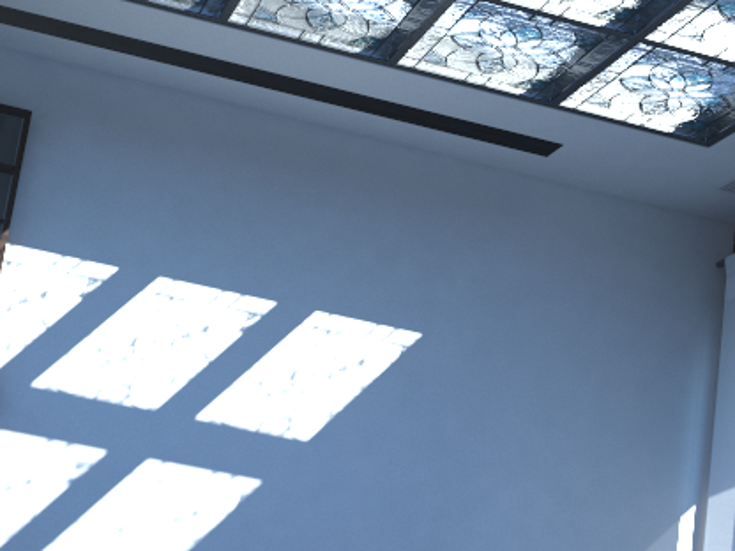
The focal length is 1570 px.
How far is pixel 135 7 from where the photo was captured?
22.0ft

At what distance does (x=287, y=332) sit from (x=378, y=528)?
102cm

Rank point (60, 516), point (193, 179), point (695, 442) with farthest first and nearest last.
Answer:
point (695, 442) → point (193, 179) → point (60, 516)

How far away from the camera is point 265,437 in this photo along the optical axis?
285 inches

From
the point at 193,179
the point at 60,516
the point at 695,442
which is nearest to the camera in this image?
the point at 60,516

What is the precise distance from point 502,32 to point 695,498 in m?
2.69

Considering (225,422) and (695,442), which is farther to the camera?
(695,442)

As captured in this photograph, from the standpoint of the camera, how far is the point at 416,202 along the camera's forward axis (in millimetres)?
7777

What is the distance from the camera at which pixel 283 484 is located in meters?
7.21

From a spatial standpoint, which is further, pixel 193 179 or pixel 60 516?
pixel 193 179

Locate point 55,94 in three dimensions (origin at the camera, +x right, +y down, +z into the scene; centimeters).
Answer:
(-146, -85, 730)

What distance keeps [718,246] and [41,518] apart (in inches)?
147

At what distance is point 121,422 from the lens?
23.1 feet

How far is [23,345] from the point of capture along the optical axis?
697cm

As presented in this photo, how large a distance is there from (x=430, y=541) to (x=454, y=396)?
713mm

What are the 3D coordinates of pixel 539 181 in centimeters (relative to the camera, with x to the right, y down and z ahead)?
(85, -47, 803)

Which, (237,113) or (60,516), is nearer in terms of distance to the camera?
(60,516)

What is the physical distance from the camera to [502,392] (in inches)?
302

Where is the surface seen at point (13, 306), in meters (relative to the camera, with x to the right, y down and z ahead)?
(-1.61, 0.14, 7.00)

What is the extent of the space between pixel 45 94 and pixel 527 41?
89.0 inches

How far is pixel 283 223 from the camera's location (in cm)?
752

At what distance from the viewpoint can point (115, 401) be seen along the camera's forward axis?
7.04 meters

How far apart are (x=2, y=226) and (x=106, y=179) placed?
56cm
